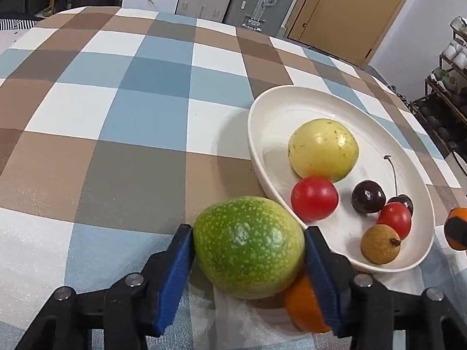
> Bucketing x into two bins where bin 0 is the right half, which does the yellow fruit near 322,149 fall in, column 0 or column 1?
column 0
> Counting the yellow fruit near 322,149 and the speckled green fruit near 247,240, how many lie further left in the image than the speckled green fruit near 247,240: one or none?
none
